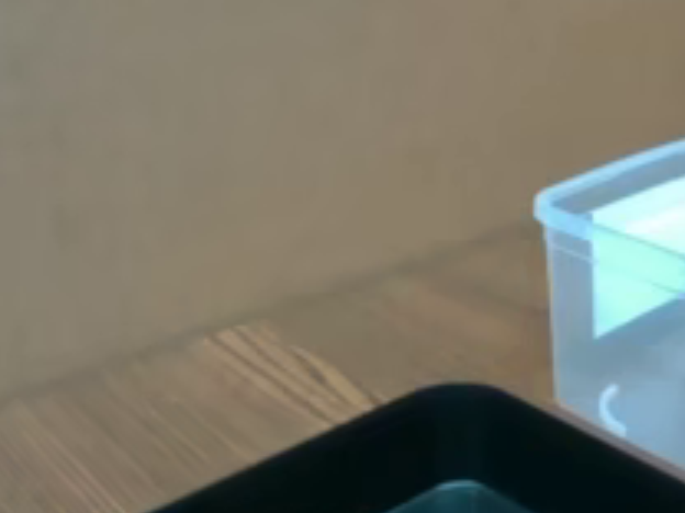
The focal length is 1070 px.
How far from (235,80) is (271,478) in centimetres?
22.8

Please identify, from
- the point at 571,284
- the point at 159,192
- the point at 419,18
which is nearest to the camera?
the point at 571,284

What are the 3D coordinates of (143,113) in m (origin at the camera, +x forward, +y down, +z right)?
(0.520, -0.063, -0.085)

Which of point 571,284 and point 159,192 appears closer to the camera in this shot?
point 571,284

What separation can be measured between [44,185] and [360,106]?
165 mm

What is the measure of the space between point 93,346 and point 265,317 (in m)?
0.09

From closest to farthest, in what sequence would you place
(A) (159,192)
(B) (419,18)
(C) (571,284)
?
(C) (571,284)
(A) (159,192)
(B) (419,18)

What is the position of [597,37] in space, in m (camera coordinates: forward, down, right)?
(0.665, -0.137, 0.160)

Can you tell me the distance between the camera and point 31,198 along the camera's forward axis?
1.659 ft

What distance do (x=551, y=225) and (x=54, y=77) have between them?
8.71 inches

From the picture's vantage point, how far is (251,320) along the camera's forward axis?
582 millimetres

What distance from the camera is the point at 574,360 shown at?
0.45 metres

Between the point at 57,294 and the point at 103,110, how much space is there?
8.7cm

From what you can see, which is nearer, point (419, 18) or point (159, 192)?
point (159, 192)

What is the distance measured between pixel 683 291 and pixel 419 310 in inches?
8.56

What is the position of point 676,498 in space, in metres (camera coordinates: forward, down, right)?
(0.338, 0.080, 0.110)

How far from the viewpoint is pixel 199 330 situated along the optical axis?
57.2cm

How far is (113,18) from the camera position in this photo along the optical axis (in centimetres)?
50.0

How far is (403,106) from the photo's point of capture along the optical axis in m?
0.60

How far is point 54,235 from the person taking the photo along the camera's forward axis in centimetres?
51.6

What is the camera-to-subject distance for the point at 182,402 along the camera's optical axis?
0.51 metres

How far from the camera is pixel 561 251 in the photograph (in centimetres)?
42.8
